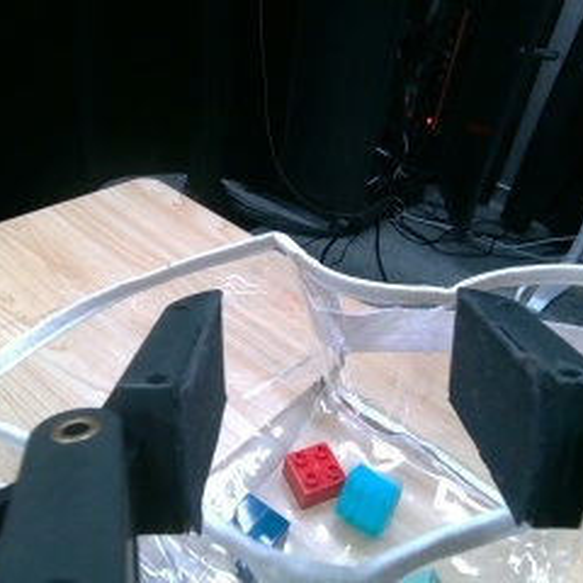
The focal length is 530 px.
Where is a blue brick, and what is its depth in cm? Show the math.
Pixel: (370, 494)
Edges: (355, 525), (380, 475)
Apparent span = sqrt((380 - 355)^2 + (525 - 475)^2) = 56 px
True span: about 3.4 cm
Depth = focal length * true span / apparent span = 530 * 3.4 / 56 = 32.2 cm
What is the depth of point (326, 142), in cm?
160.8
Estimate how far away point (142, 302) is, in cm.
48.3
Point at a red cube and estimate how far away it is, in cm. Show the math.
Pixel: (317, 477)
Edges: (304, 449), (324, 499)
Apparent span = sqrt((324 - 304)^2 + (499 - 449)^2) = 54 px
True span: about 3.3 cm
Depth = focal length * true span / apparent span = 530 * 3.3 / 54 = 32.4 cm
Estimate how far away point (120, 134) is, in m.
1.549
